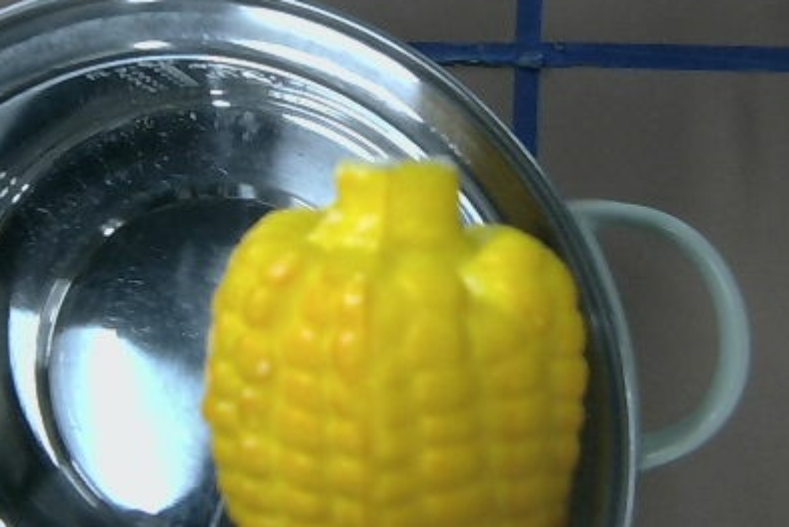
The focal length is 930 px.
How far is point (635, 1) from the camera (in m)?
0.369
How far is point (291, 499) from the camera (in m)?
0.115
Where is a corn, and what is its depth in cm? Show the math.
Position in the image: (399, 373)
Opposite edges: (205, 403), (581, 403)
Apparent size = 581 - 205 = 376 px
True size ≈ 4.9 cm
Distance = focal length · true size / apparent size = 930 · 4.9 / 376 = 12.1 cm
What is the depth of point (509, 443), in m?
0.114
